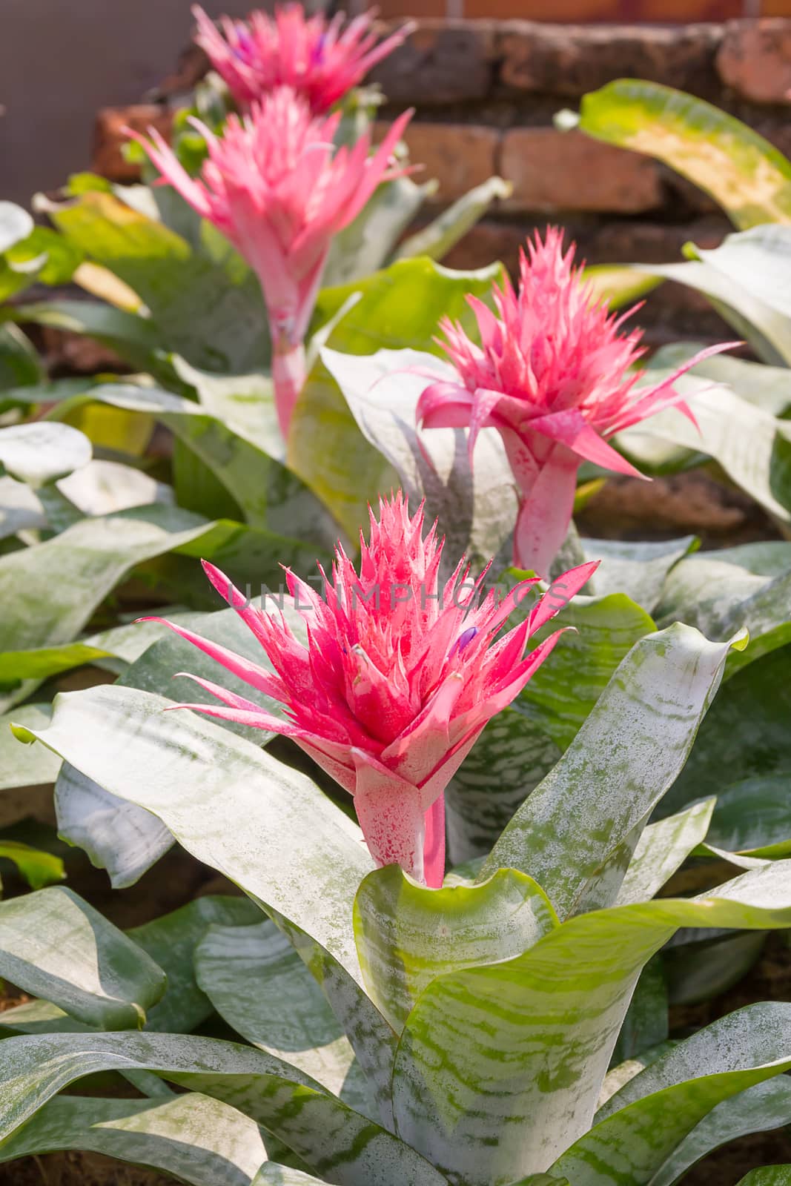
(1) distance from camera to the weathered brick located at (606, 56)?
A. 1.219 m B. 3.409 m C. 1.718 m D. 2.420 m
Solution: C.
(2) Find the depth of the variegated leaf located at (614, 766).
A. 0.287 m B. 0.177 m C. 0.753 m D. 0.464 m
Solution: C.
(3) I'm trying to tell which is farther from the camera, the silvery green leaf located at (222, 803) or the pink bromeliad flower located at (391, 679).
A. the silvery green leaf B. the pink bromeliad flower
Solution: A.
